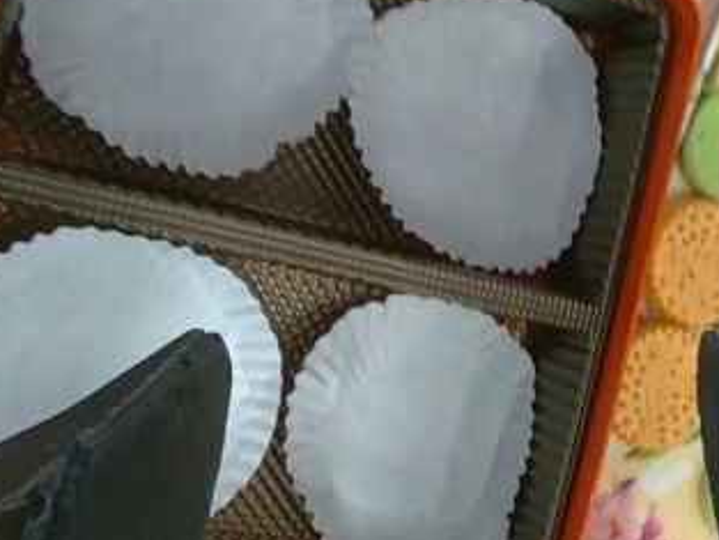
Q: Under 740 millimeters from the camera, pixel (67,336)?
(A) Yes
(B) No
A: A
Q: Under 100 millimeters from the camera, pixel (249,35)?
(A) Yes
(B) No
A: B
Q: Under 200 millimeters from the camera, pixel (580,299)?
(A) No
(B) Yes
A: A
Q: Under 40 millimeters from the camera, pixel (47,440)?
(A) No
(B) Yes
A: A
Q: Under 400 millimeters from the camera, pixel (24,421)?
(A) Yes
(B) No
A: A
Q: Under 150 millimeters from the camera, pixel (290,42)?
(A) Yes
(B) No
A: B
